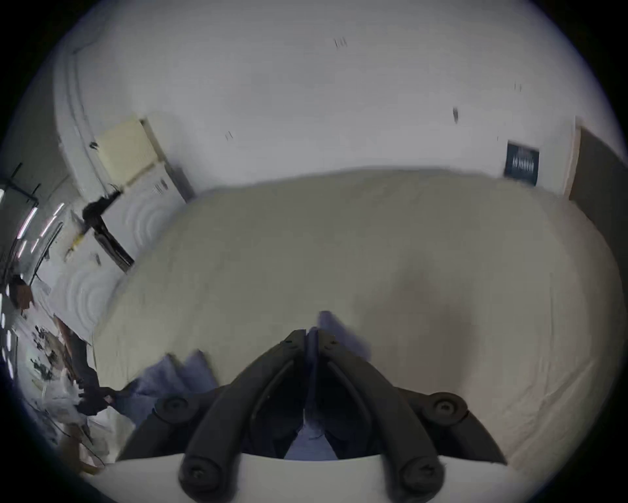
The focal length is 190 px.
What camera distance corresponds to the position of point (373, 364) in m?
0.21

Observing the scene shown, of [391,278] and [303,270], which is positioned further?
[303,270]

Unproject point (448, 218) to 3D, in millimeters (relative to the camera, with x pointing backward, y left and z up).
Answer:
(-343, -303, 75)

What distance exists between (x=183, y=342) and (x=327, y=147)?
0.78 m

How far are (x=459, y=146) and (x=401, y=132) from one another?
0.22 meters

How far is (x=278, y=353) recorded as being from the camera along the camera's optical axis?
80 mm

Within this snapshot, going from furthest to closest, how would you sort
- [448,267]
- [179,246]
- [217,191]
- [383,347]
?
[217,191] > [179,246] > [448,267] > [383,347]

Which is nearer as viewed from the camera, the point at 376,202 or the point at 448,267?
the point at 448,267

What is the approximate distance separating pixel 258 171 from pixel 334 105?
19.69 inches

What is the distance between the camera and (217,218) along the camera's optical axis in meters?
0.72

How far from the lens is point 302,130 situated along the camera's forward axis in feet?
2.10

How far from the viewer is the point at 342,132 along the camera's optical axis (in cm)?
59.8

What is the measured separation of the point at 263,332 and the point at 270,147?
0.77 metres

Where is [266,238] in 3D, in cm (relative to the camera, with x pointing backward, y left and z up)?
(-48.3, 12.6, 3.4)

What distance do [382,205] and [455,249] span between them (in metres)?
0.21

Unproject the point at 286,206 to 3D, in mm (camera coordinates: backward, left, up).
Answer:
(-593, 91, 149)

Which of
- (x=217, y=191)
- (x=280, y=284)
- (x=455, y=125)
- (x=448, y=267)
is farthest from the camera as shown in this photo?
(x=217, y=191)

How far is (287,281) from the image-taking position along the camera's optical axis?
0.35 meters

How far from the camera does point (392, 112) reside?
0.48 m

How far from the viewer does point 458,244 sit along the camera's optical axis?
28.9cm

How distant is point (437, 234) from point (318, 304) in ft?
0.89

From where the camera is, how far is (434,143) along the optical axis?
0.49 m

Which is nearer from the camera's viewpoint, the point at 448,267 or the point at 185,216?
the point at 448,267
